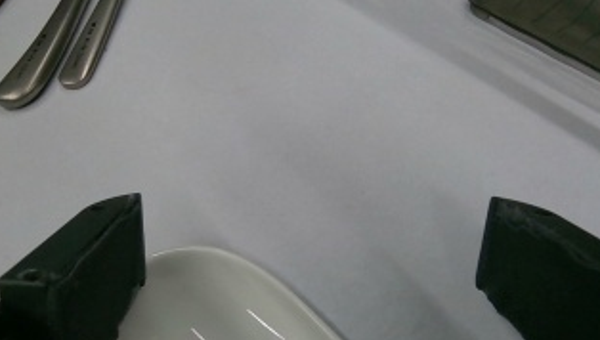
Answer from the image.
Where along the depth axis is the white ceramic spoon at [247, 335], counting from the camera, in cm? 9.0 cm
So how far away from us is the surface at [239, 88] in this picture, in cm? 16.5 cm
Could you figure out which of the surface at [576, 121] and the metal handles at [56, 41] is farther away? the metal handles at [56, 41]
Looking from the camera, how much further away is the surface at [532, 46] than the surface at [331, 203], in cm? 4.1 cm
